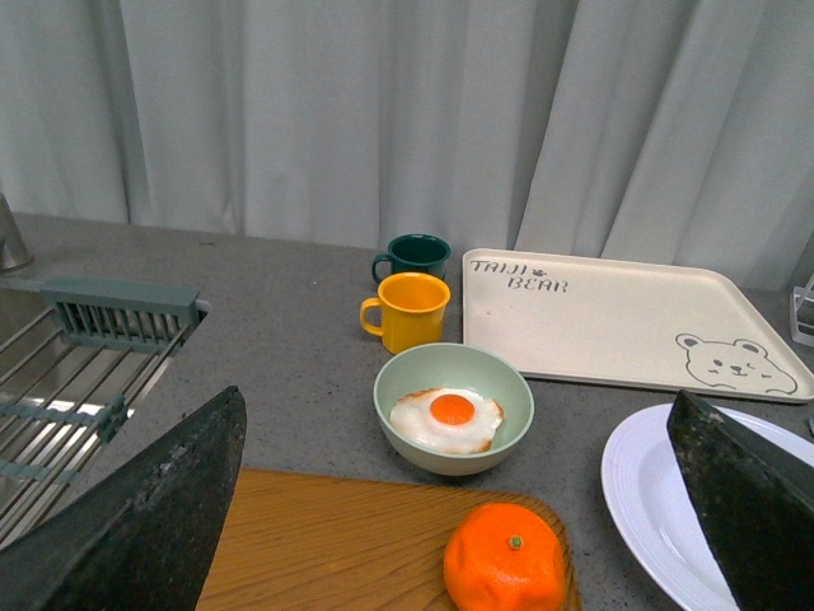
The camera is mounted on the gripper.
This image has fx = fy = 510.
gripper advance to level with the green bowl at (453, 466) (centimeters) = 19.3
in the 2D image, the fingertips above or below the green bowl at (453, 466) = above
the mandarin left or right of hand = right
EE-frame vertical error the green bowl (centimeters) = 22.3 down
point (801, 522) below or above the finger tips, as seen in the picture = below
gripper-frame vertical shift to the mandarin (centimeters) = 20.5 down
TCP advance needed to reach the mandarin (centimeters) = 10.4
